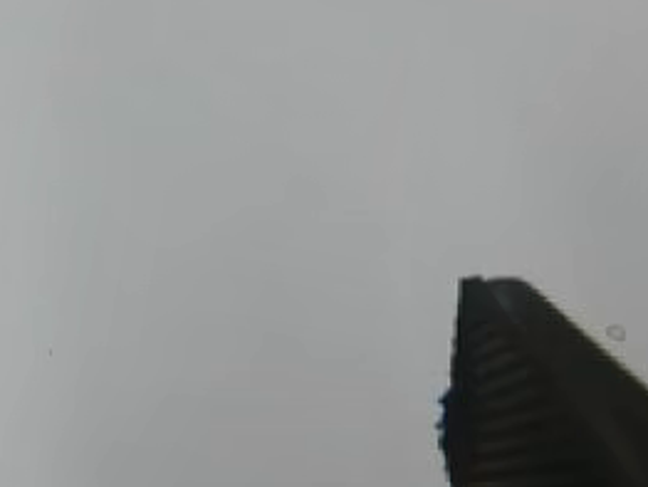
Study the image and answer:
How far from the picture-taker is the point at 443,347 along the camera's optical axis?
1.299 feet

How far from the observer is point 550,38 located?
0.47 meters

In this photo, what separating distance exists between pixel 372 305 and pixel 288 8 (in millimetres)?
125

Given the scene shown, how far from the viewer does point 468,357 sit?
116mm

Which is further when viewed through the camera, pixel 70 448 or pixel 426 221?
pixel 426 221

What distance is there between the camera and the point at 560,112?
0.45 meters

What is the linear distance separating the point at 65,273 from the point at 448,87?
0.523ft

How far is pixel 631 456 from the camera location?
0.09m

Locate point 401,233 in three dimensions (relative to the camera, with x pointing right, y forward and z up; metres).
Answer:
(0.026, 0.414, 0.004)

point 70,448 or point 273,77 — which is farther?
point 273,77

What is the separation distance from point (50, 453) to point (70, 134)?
0.367 ft

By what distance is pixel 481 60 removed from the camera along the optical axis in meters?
0.46

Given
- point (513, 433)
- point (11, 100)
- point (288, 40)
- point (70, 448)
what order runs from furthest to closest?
point (288, 40), point (11, 100), point (70, 448), point (513, 433)

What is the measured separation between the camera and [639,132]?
456 millimetres

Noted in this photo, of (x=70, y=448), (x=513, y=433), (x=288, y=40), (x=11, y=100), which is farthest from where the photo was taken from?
(x=288, y=40)

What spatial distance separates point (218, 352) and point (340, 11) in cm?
15.1

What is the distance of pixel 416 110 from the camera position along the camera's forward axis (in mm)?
442

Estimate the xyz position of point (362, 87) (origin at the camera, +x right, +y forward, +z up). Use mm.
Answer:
(14, 442, 57)

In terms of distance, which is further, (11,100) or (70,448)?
(11,100)

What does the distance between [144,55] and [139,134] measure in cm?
3.5

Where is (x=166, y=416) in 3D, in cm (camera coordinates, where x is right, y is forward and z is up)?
(-4.7, 36.6, -5.1)

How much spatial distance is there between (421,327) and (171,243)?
85 mm

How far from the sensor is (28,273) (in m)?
0.38
